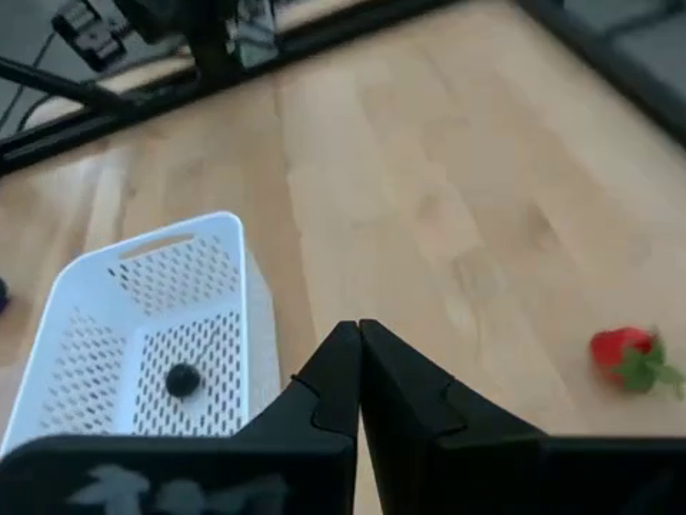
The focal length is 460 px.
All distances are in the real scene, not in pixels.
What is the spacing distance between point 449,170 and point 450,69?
0.575 ft

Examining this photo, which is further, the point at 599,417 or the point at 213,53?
the point at 213,53

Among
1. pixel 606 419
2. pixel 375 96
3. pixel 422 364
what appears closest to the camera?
pixel 422 364

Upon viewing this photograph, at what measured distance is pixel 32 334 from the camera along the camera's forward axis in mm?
448

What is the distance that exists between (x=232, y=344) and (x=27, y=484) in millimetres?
348

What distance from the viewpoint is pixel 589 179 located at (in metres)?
0.39

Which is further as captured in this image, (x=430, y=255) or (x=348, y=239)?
(x=348, y=239)

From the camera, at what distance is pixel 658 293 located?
314 mm

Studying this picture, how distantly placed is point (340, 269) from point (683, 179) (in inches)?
10.72

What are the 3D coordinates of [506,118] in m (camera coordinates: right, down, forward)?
(0.160, -0.137, 0.464)

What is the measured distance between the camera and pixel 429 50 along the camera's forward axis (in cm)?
58.0

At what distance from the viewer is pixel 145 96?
0.67 meters

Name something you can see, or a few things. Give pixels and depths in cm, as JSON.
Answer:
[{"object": "strawberry", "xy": [625, 355], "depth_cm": 27.2}]

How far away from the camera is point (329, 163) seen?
1.612 ft

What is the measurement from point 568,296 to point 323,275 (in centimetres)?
18.7

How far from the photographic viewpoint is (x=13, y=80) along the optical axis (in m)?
0.60

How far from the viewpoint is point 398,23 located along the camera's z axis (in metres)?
0.65

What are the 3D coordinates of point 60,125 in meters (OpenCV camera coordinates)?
(-0.455, -0.214, 0.706)
